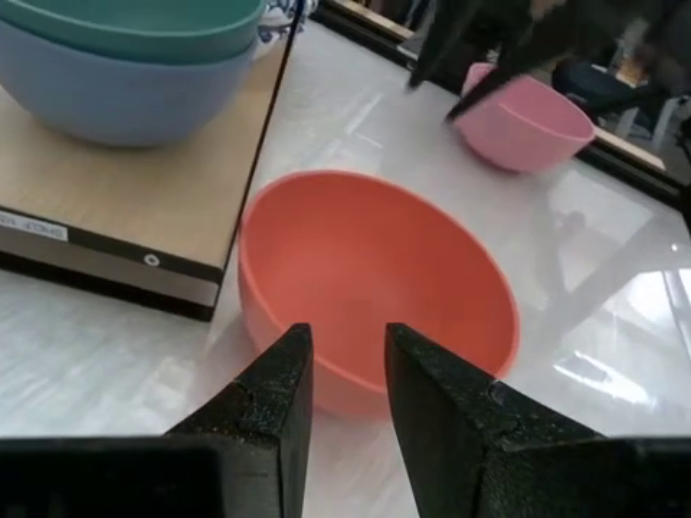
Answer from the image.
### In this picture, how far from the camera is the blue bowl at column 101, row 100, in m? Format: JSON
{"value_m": 0.215}

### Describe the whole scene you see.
Your dark gripper fingers are pointed at a tilted orange-red bowl on a glossy, light-coloured surface. To the left, a green bowl sits inside a blue one on a light-brown board, and a pink bowl is farther back on the right. Some blurry dark shapes hang into view at the top.

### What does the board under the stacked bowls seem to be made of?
It looks like it is made of wood or a wood-like material, with a dark edge.

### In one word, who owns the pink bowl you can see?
Unknown

